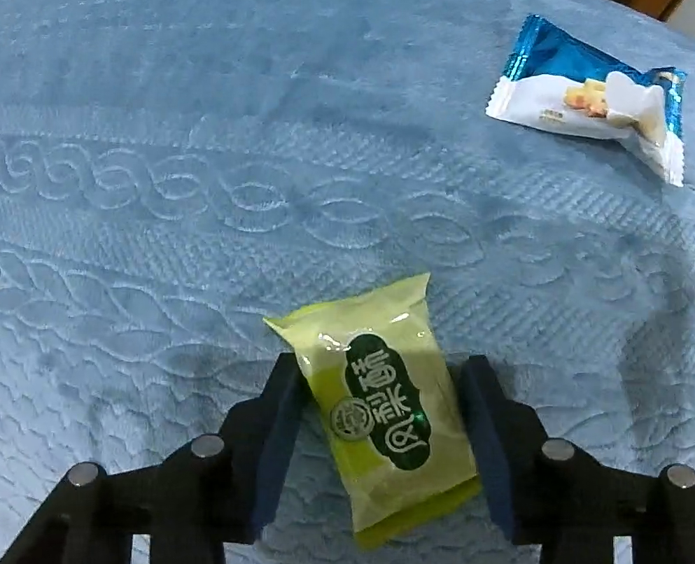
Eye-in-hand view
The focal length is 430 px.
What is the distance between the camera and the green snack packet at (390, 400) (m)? 0.108 meters
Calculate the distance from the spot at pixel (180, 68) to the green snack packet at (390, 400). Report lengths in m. 0.123 meters
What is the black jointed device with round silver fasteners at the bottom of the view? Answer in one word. Gripper
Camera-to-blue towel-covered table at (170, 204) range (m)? 0.113 meters
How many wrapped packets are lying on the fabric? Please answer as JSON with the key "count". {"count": 2}
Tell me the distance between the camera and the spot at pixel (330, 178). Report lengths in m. 0.114 meters
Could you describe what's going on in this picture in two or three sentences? A black robotic gripper is positioned with its two jaws on either side of a yellow-green wrapped packet with a dark green label. The packet lies on a blue fabric with a raised, braided-looking pattern. Another packet, in blue and white wrapping, lies near the top right.
